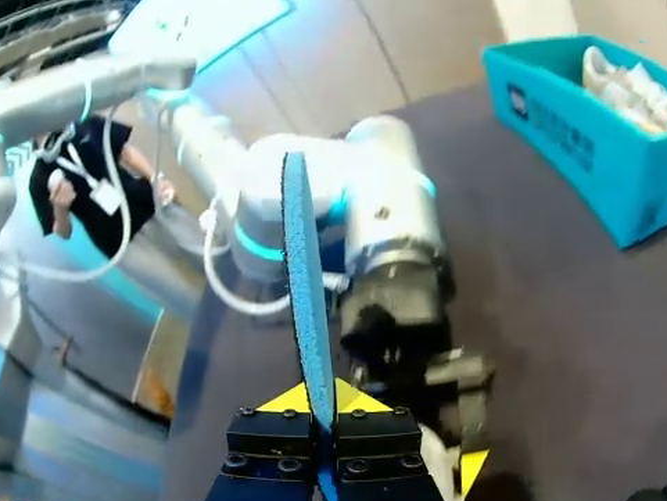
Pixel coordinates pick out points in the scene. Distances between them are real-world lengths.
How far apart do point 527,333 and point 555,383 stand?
0.057m

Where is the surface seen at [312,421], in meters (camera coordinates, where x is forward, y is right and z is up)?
(0.080, -0.006, -0.053)

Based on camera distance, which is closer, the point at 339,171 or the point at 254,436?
the point at 254,436

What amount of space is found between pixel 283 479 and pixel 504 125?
1.897 ft

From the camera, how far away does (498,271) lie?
0.280m

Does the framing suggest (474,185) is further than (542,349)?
Yes

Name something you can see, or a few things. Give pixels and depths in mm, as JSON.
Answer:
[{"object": "insole", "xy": [302, 281], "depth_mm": 82}]

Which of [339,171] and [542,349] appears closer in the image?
[542,349]

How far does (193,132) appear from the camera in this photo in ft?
1.210

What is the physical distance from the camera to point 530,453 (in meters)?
0.153

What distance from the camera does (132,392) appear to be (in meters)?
1.619

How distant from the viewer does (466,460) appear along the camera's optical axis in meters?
0.150

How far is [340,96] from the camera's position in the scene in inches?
65.14

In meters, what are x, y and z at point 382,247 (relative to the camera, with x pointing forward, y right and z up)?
(0.235, 0.039, 0.002)

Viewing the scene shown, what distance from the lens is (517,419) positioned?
17.8 cm

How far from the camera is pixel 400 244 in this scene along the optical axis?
9.10 inches

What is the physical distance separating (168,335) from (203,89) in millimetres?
1790

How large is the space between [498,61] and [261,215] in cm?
42.7
